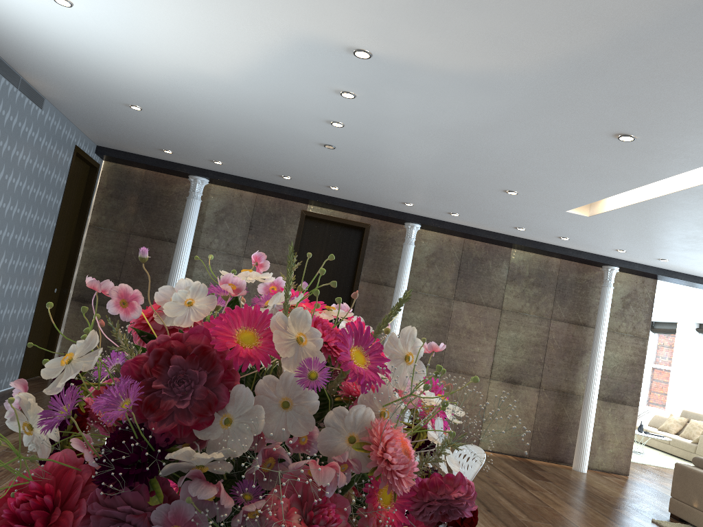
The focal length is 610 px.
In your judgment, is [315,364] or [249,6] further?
[249,6]

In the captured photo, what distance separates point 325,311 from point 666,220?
6204mm

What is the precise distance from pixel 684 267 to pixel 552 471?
129 inches

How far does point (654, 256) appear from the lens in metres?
7.92

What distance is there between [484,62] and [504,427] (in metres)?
6.36

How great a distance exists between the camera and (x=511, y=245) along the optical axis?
8518 mm

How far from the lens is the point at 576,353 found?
347 inches

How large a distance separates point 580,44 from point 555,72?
34 centimetres

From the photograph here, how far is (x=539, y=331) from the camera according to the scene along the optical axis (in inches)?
345

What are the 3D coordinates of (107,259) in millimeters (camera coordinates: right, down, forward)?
(-3238, -50, 8078)

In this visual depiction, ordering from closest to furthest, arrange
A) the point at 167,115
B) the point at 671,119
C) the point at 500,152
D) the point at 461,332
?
the point at 671,119 < the point at 500,152 < the point at 167,115 < the point at 461,332

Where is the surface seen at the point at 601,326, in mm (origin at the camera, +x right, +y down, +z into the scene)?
(3522, 887, 8592)

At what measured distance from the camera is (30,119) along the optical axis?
5.78 metres

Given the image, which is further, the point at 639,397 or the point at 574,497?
the point at 639,397

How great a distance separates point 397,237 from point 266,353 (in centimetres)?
806

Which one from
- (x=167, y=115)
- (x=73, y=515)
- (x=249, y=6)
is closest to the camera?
(x=73, y=515)

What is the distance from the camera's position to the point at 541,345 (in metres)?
8.76

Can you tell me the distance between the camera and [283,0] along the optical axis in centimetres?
320

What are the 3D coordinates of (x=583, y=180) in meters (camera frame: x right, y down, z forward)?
(2.01, -0.72, 5.27)

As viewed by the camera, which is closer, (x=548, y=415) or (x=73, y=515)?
(x=73, y=515)

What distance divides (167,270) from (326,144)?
3.54 meters

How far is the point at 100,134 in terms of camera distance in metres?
7.08

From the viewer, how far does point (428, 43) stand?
336 centimetres
